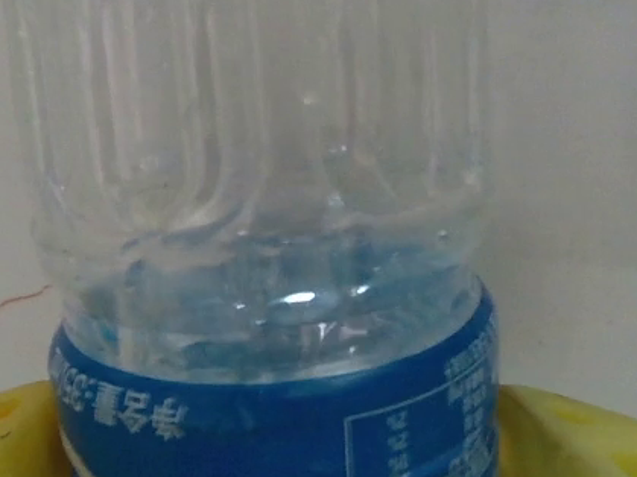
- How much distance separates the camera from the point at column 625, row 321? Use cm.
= 12.0
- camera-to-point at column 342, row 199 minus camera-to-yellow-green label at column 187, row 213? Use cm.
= No yellow-green label visible.
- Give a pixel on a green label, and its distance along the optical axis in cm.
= Not in view.
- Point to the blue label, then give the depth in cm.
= column 268, row 454, 6.8 centimeters
